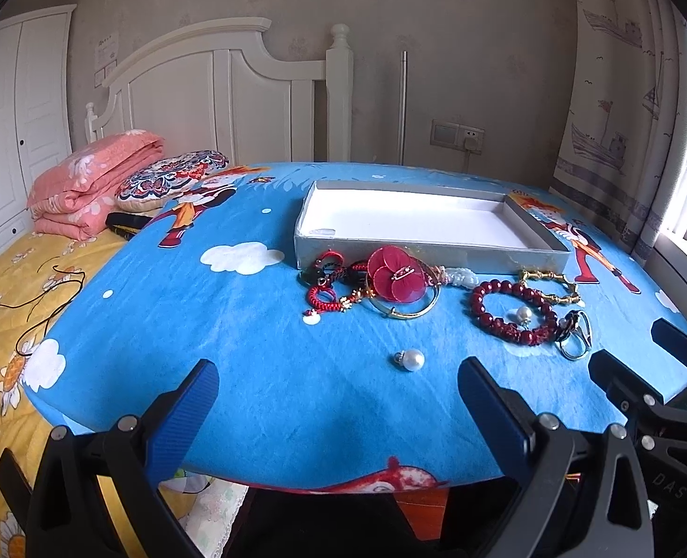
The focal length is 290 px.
1. please estimate depth for the surface at (353, 195)
Answer in a sentence.
The surface at (353, 195) sits 14.9 in from the camera.
2. How far off is the surface at (234, 92) from whoever took this picture? Answer in a sentence.
From the lens, the surface at (234, 92) is about 32.8 in away.
3. Given 10 in, is the surface at (488, 196) nearer the camera than that?
No.
4. Distance of the surface at (415, 177) from the lens? Answer in a sentence.
Seen from the camera, the surface at (415, 177) lies at a depth of 20.7 in.
5. Could you tell me how far apart the surface at (446, 149) and the surface at (488, 196) really are? Answer in a sentence.
The surface at (446, 149) and the surface at (488, 196) sit about 22.1 in from each other.
6. Can you tell how far the surface at (234, 82) is from the camera? Answer in a sentence.
From the lens, the surface at (234, 82) is about 32.0 in away.
7. What's the range from the camera to the surface at (469, 162)? Answer in a sentence.
Relative to the camera, the surface at (469, 162) sits at a depth of 33.2 in.
8. Looking at this photo, what's the depth of the surface at (446, 149)? Answer in a sentence.
The distance from the camera to the surface at (446, 149) is 33.2 in.
